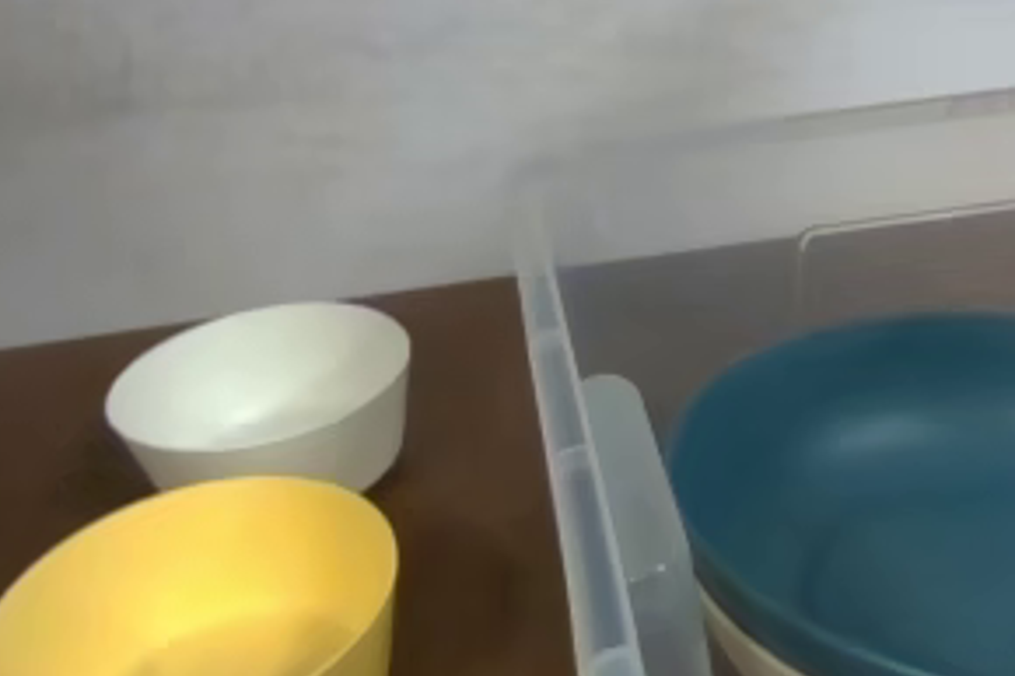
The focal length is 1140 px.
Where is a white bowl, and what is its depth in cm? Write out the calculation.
Position in the image: (260, 394)
Opposite edges: (110, 395), (404, 395)
Size in the image = 404 - 110 = 294 px
Actual size ≈ 12.1 cm
Depth = focal length * actual size / size in the image = 1140 * 12.1 / 294 = 46.9 cm
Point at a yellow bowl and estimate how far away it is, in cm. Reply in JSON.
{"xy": [183, 642], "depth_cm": 37.3}
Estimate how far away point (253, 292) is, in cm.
62.8
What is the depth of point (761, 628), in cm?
27.5
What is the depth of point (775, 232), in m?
0.388
